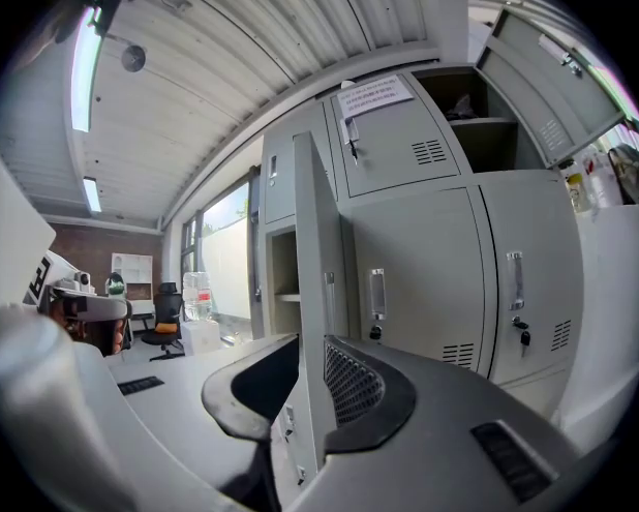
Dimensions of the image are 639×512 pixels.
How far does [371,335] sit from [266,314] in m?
0.333

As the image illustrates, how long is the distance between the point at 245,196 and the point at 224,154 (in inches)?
22.55

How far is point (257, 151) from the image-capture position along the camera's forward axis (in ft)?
4.793

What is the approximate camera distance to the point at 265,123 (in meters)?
1.216

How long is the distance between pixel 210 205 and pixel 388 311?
3007mm

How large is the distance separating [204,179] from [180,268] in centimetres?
217.9

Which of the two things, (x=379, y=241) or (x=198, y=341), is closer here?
(x=379, y=241)

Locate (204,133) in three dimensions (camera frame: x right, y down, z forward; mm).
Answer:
(-1327, -1436, 1287)

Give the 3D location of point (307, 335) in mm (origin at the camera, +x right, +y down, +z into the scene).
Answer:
(-8, 56, 102)

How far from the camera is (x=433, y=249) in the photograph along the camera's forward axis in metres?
0.273

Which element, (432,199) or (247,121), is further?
(247,121)

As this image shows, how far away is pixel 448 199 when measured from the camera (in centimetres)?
26.1

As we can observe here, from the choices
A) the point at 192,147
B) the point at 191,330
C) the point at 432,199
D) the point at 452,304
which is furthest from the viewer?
the point at 192,147

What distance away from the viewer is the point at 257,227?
162.5cm

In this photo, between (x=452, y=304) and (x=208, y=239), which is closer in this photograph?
(x=452, y=304)

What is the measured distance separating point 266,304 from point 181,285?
144.50 inches

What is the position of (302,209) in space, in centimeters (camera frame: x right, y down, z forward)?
(-1.2, -3.3, 10.9)

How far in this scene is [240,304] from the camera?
5.693 ft

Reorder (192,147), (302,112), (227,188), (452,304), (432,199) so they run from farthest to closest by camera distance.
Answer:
(227,188), (192,147), (302,112), (432,199), (452,304)

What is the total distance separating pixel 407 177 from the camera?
30.3 cm

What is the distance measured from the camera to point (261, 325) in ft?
4.996

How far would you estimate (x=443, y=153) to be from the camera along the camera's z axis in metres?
0.264

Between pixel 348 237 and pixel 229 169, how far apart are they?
2.032 m
